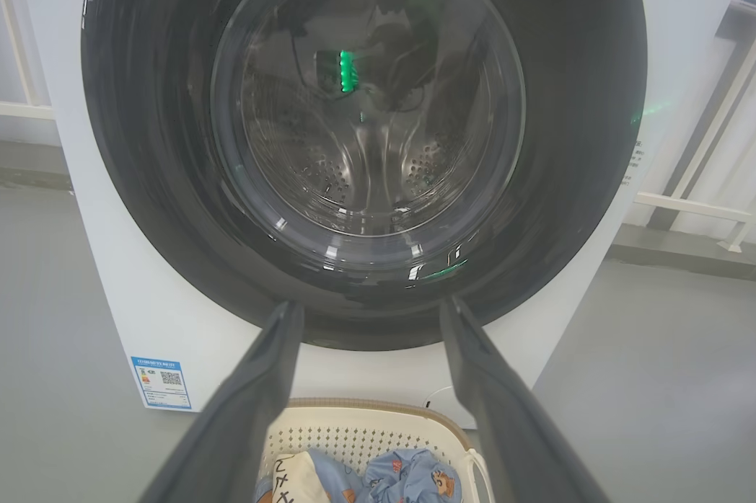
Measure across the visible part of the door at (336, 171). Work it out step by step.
Real size ≈ 48.0 cm
Opposite edges: (107, 171), (625, 171)
Size in pixels = 625 - 107 = 518 px
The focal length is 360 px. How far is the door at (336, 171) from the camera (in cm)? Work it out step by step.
Distance = focal length * real size / size in pixels = 360 * 48.0 / 518 = 33.4 cm
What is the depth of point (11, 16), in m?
0.96
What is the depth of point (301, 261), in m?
0.41
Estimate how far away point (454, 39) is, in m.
0.31
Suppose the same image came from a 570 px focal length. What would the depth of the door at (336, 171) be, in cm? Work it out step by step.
Distance = focal length * real size / size in pixels = 570 * 48.0 / 518 = 52.8 cm
